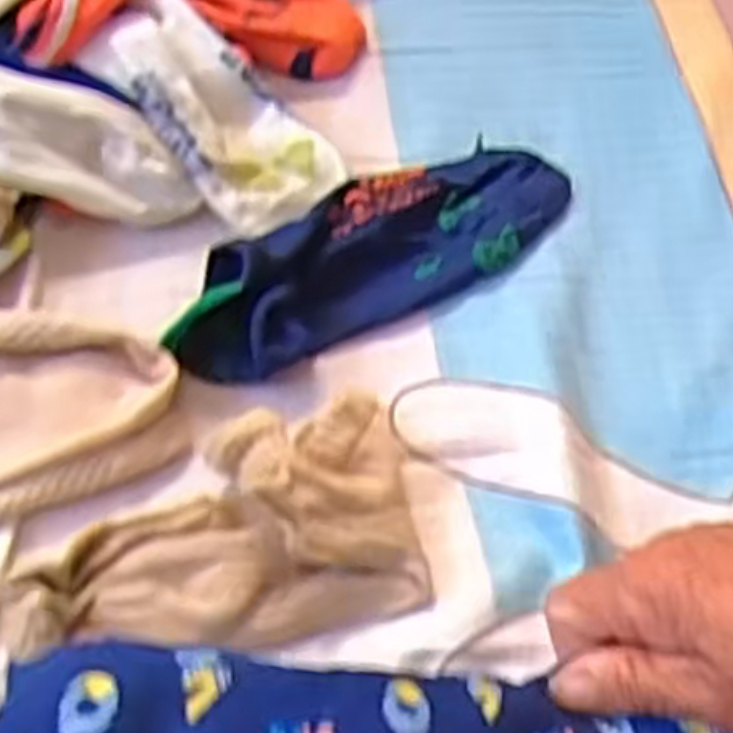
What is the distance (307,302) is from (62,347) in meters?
0.09

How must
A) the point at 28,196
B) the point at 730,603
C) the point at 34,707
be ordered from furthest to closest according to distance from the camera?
the point at 28,196
the point at 730,603
the point at 34,707

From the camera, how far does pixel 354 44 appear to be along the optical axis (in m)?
0.56

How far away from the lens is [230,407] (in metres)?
0.45

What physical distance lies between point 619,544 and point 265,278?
0.16 m

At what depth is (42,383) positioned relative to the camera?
41.9 cm

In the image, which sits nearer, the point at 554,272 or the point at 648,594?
the point at 648,594

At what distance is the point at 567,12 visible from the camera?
60.0 cm

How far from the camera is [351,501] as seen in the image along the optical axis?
1.315ft

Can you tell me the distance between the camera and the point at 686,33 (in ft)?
1.95

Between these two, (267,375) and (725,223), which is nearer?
(267,375)

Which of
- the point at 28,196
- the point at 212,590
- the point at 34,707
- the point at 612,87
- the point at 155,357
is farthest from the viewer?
the point at 612,87

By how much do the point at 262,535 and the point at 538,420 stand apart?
4.42 inches

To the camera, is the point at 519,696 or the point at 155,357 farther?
the point at 155,357

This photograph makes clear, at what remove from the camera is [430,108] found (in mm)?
548

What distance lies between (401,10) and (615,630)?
33.5 centimetres

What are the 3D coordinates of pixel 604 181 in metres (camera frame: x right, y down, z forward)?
(0.106, -0.082, 0.531)

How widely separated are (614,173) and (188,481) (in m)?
0.24

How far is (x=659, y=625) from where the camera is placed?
36.1 centimetres

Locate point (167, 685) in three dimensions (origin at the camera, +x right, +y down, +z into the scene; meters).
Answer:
(-0.051, 0.082, 0.314)

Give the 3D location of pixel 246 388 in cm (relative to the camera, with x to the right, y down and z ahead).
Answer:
(-4.5, 0.8, 44.7)

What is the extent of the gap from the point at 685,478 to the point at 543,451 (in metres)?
0.06

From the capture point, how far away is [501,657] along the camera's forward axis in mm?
396
